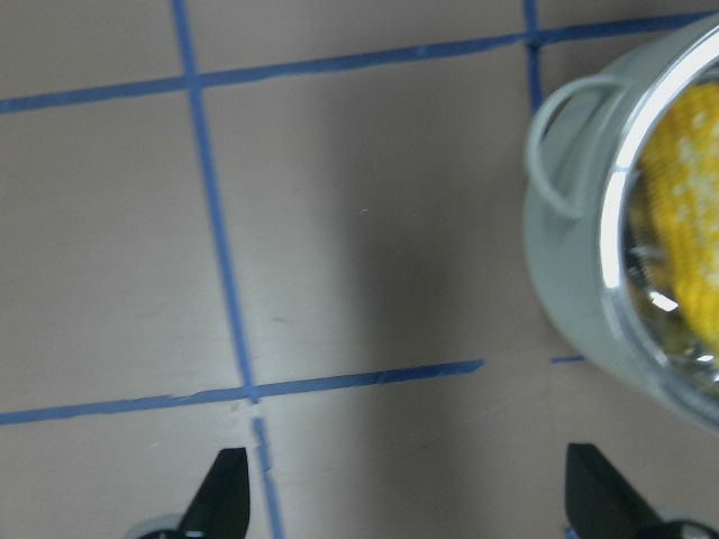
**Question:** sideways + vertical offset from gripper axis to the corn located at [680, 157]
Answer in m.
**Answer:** right by 0.17 m, up by 0.11 m

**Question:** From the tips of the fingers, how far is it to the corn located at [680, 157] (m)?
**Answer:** 0.25 m

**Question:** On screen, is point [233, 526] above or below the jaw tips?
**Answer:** below

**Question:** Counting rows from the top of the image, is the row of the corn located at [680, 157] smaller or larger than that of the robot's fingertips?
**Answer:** smaller

